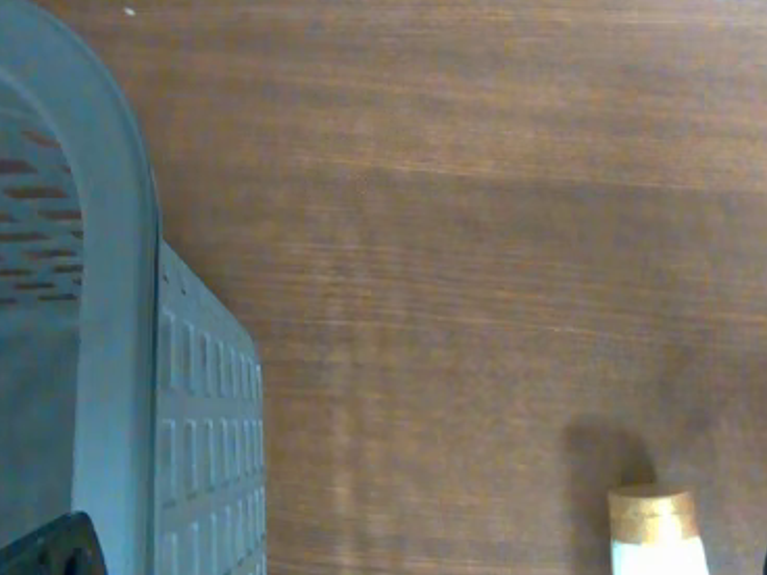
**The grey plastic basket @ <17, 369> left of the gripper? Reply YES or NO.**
YES

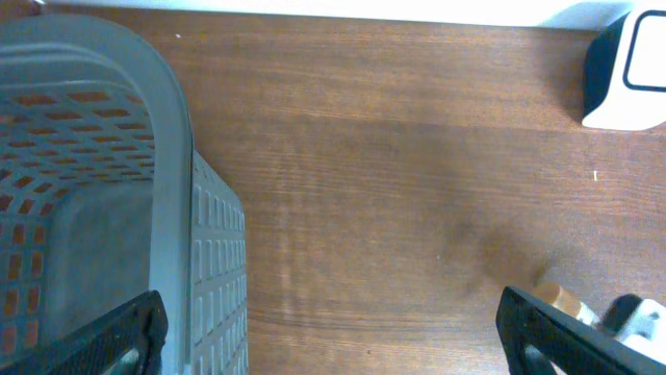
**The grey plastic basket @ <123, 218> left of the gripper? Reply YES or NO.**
YES

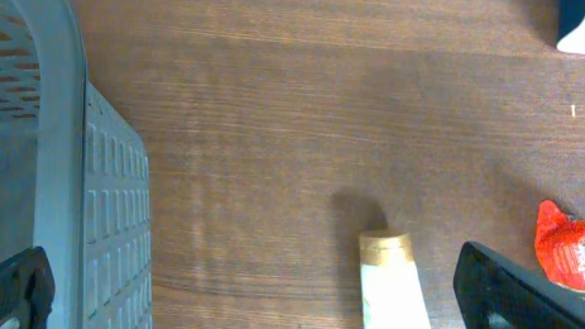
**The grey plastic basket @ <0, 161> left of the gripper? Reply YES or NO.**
YES

